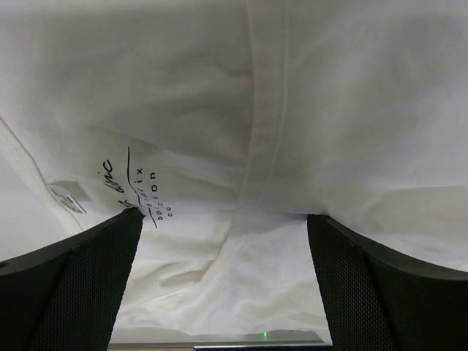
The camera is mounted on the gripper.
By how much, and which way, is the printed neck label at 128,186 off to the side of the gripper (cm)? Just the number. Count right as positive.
-4.0
